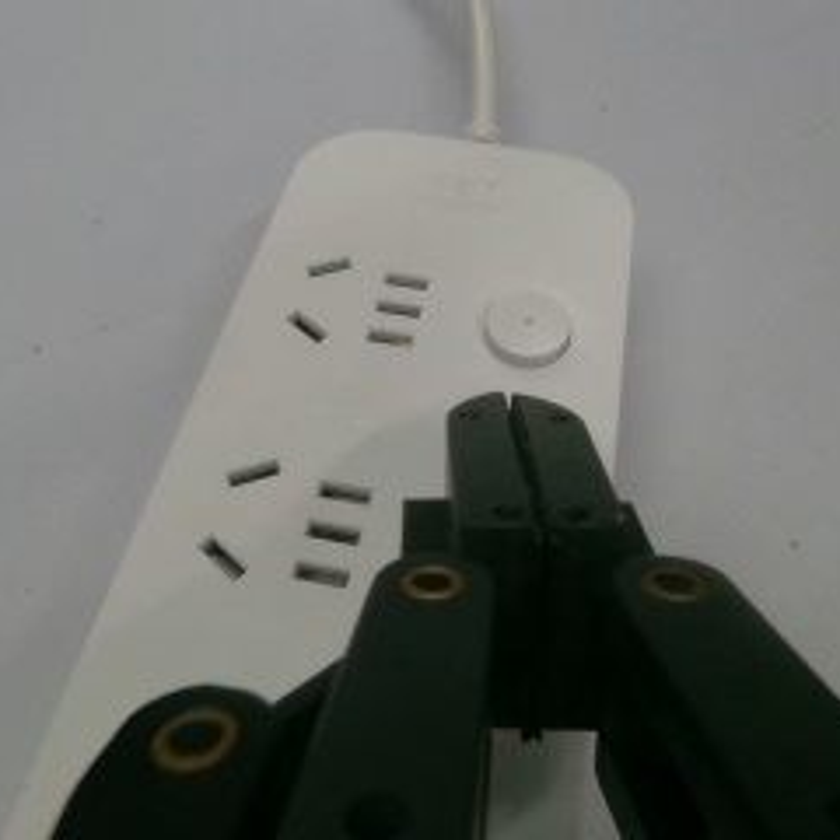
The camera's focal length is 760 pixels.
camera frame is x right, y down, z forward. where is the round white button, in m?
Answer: (0.015, -0.015, 0.123)
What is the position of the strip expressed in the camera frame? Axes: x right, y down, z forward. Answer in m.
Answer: (-0.006, -0.006, 0.119)
